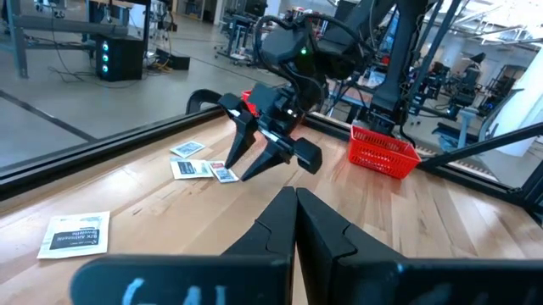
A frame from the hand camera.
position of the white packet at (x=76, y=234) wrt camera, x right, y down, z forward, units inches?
(-7.4, 3.0, 10.3)
